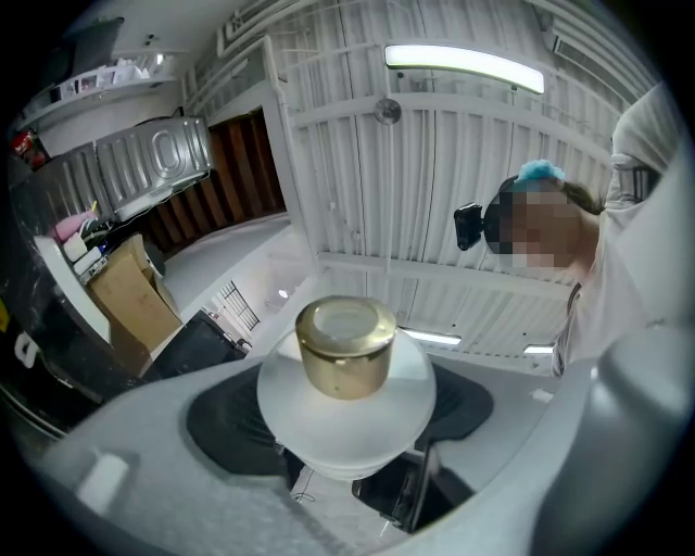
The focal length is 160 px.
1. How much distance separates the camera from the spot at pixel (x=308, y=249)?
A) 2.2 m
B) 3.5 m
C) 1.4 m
A
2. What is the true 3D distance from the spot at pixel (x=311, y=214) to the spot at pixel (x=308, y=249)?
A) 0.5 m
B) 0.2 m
A
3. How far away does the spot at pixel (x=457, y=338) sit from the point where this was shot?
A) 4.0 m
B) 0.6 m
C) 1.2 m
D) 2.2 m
D
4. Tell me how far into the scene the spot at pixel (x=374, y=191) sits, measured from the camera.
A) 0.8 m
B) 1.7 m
B
